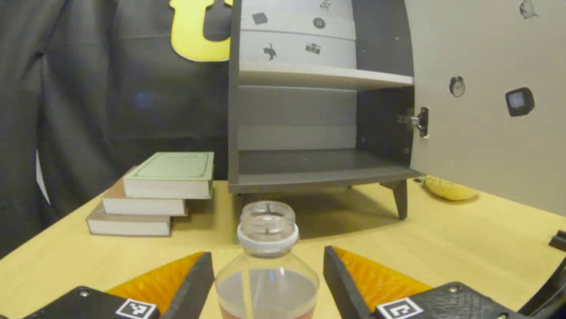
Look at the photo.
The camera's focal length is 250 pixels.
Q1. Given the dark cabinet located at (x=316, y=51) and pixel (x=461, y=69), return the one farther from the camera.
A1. the dark cabinet located at (x=316, y=51)

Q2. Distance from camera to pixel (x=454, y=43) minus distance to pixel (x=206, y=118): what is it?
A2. approx. -477 millimetres

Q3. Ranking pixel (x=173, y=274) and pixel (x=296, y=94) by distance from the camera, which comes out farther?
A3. pixel (x=296, y=94)

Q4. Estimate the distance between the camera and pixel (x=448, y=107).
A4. approx. 349 millimetres

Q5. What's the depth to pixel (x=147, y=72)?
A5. approx. 694 millimetres

